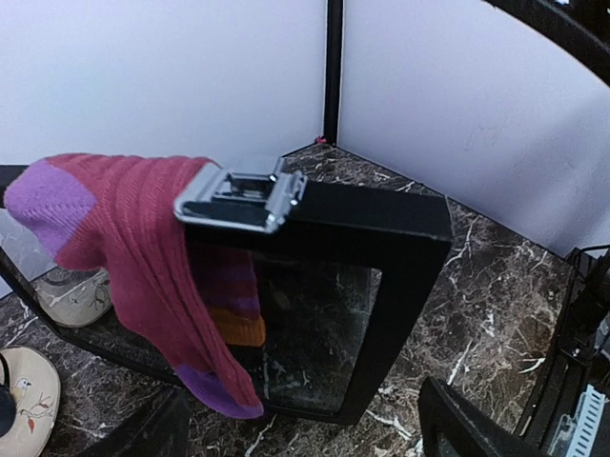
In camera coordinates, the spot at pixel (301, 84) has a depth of 78.5 centimetres.
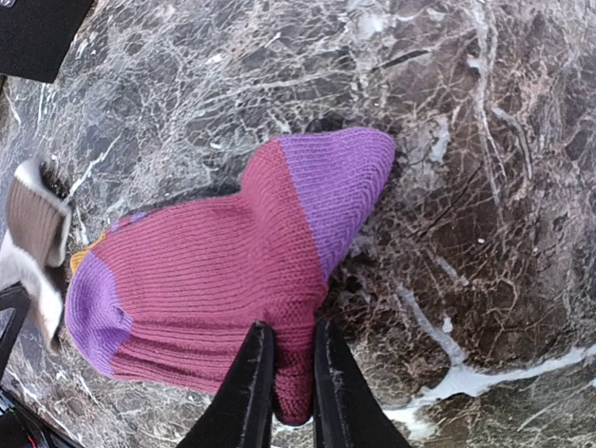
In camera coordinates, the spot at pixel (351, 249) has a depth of 11.1 centimetres.
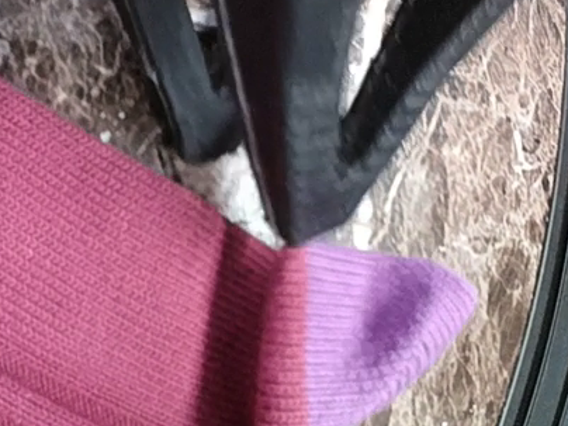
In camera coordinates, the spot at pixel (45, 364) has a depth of 7.6 centimetres.
